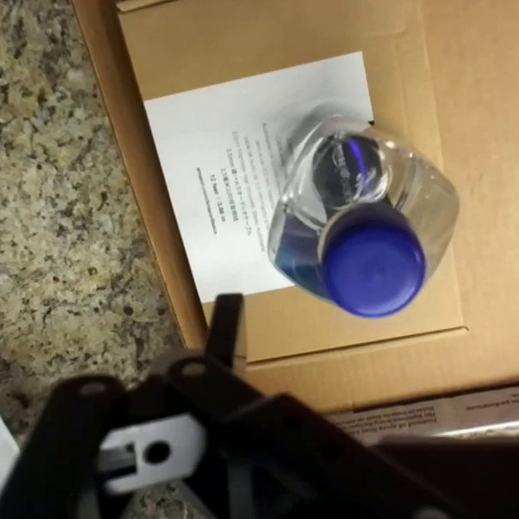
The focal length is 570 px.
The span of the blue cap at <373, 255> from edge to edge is 31 mm.
